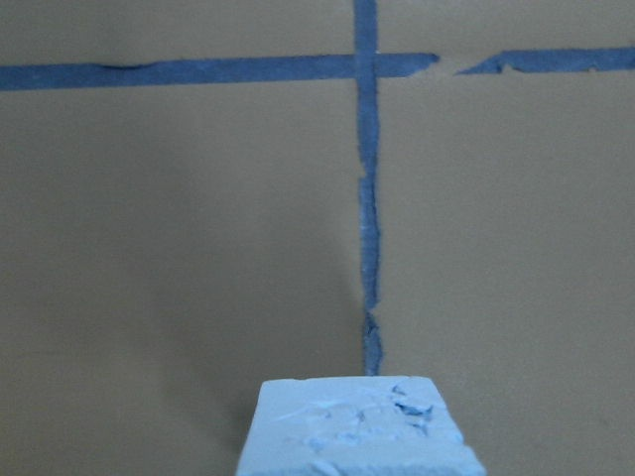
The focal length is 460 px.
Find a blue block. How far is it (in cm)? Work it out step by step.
Position in the image: (338, 425)
Opposite edges: (251, 425), (455, 425)
Span in pixels = 455 - 251 = 204 px
Physical span ≈ 5.5 cm
Depth = focal length * physical span / span in pixels = 460 * 5.5 / 204 = 12.4 cm
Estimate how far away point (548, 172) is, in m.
0.206
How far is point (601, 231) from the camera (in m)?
0.209
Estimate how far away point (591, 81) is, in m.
0.204
